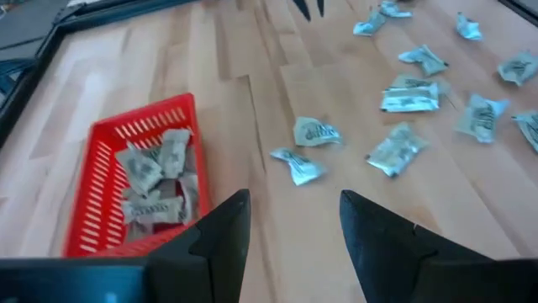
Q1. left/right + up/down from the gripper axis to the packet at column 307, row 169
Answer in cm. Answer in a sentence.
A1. The gripper should go 2 cm right and 5 cm down.

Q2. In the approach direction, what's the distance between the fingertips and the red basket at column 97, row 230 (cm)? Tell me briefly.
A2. 10 cm.

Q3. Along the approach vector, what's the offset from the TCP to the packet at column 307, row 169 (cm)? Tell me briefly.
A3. 14 cm ahead.

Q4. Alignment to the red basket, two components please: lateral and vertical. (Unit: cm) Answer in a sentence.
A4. It needs 16 cm left and 9 cm down.

